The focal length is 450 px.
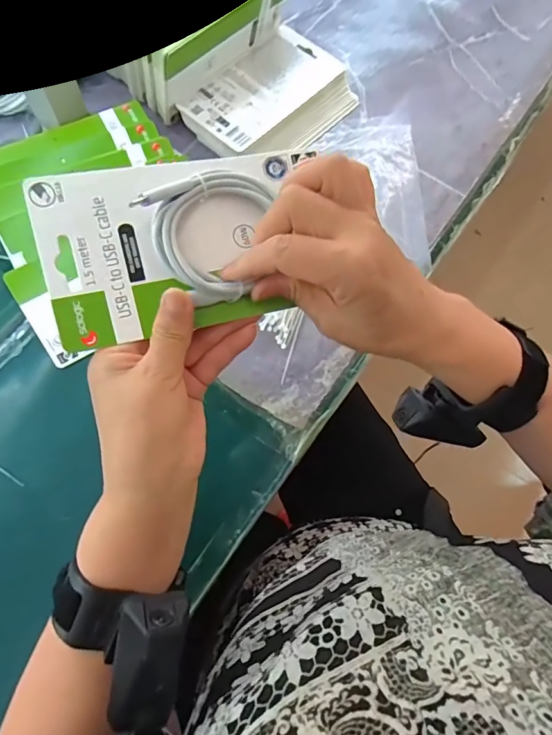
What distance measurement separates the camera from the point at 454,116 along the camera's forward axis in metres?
0.549

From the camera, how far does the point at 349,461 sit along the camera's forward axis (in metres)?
0.617

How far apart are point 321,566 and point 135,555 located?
149 millimetres

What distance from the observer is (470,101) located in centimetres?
56.4

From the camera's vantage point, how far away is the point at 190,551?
390 mm

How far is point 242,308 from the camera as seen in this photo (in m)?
0.282

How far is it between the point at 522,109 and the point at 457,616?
0.610m

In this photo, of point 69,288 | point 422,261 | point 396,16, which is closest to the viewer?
point 69,288

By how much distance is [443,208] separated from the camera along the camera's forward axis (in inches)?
20.14

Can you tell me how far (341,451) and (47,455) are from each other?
1.205ft

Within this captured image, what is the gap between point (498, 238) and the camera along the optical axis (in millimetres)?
2350

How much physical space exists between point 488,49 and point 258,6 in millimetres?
319

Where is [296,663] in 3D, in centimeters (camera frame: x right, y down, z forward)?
(1.0, 14.0, 21.3)

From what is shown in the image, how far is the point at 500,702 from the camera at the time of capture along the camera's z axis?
0.592 ft

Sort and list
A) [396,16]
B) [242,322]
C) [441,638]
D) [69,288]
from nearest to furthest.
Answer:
[441,638] < [69,288] < [242,322] < [396,16]

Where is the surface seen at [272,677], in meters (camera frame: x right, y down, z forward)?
(-0.002, 0.145, 0.210)

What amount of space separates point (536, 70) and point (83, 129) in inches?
22.56

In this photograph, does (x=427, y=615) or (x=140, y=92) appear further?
(x=140, y=92)

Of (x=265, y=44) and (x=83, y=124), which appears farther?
(x=265, y=44)

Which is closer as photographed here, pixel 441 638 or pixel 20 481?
pixel 441 638

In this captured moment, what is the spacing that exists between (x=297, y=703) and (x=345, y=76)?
610 mm

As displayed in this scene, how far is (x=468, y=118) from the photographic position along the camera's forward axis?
55.0 cm

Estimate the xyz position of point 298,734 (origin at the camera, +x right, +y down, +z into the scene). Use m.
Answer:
(0.009, 0.150, 0.184)
